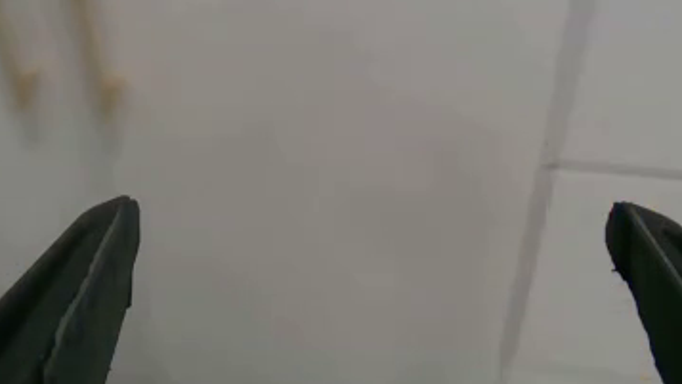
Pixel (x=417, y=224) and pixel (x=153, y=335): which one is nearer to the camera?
pixel (x=417, y=224)
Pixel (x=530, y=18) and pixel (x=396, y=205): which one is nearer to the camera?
pixel (x=530, y=18)
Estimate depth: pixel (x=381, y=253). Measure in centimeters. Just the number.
51.5
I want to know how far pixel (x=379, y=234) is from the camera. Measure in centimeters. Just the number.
50.4
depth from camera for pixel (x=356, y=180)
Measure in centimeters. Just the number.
48.2
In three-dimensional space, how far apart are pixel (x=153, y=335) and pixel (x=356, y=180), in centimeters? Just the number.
29.7
